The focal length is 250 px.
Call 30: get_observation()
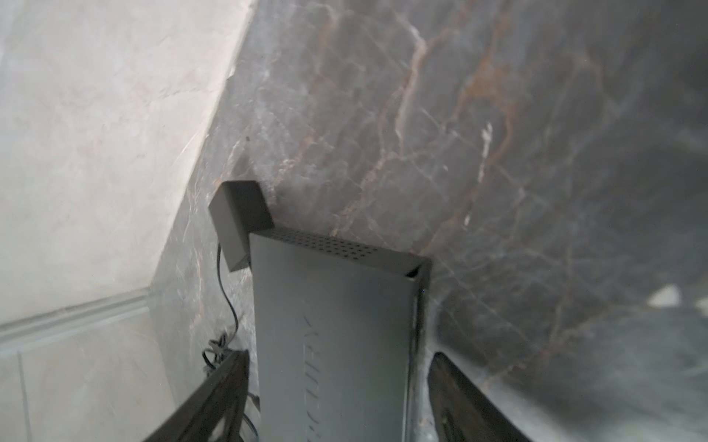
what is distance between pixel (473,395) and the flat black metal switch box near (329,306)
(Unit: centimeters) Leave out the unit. 5.8
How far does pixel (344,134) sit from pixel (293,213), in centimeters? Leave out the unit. 5.9
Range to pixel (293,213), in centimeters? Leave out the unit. 15.8
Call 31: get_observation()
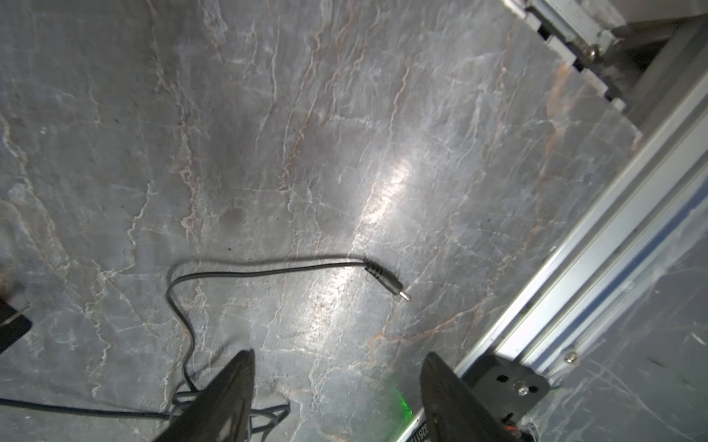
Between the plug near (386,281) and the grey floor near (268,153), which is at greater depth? plug
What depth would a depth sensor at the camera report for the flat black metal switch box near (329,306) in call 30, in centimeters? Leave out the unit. 10.8
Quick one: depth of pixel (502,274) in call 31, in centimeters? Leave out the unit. 16.2
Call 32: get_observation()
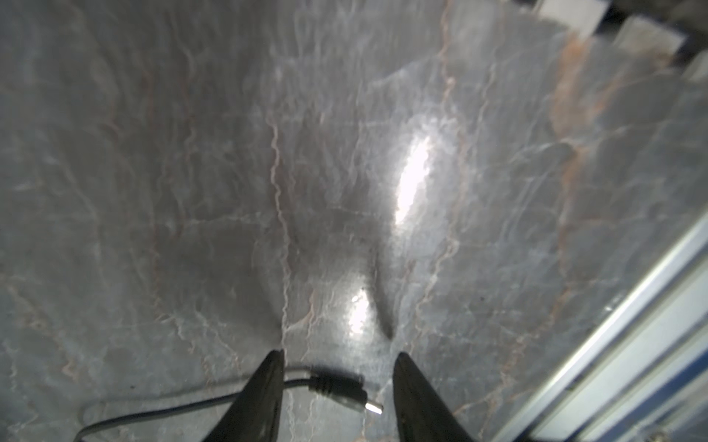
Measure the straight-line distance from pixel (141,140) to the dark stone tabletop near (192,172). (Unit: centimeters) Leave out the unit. 1.4
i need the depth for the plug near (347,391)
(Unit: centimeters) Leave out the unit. 10.9
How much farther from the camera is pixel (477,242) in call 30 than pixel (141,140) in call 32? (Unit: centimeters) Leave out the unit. 2.5
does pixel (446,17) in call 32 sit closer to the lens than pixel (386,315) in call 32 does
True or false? True
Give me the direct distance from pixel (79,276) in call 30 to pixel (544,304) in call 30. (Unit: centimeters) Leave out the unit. 57.1
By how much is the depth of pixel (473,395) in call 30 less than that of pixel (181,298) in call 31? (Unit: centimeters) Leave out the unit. 7.2
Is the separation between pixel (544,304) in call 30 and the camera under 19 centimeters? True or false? True
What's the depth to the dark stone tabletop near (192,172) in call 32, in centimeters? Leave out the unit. 7.1
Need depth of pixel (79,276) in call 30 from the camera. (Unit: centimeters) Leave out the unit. 39.0
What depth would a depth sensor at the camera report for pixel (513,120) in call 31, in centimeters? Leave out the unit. 12.6
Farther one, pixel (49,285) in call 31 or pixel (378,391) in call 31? pixel (378,391) in call 31
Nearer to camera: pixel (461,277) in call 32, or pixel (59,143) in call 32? pixel (59,143) in call 32
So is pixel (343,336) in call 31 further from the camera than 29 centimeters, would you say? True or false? False
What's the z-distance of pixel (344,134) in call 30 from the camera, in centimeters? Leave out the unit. 12.4
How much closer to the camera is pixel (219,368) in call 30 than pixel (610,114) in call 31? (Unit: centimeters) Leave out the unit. 5.4
